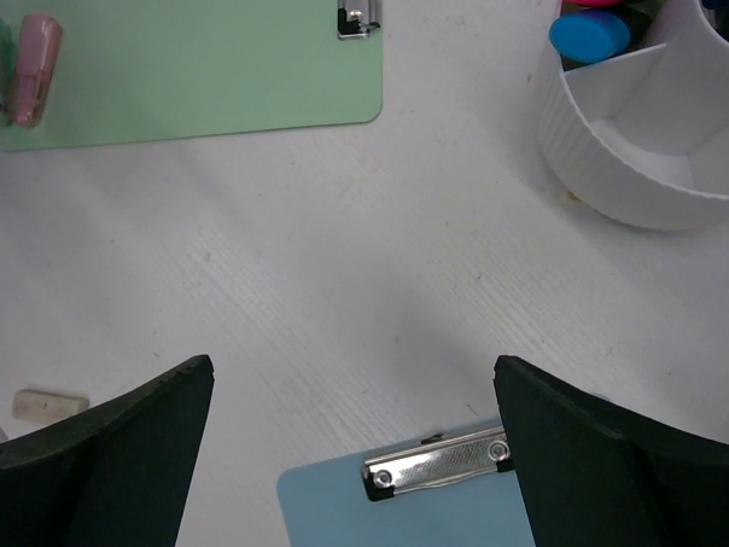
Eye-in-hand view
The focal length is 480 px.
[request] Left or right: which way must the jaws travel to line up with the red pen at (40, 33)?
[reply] left
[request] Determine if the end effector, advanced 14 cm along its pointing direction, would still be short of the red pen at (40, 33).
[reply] yes
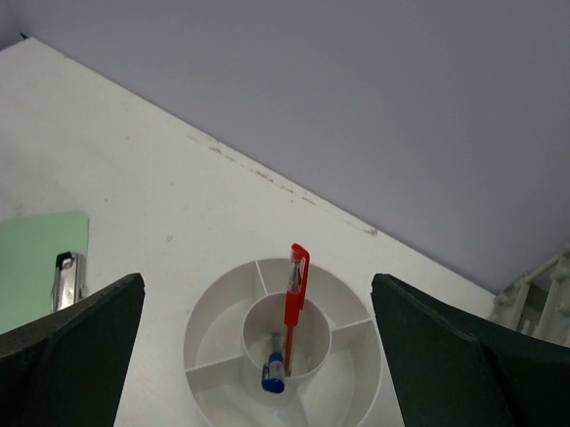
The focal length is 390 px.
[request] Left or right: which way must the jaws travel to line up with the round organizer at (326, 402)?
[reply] right
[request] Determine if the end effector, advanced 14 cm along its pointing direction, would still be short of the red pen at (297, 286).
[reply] no
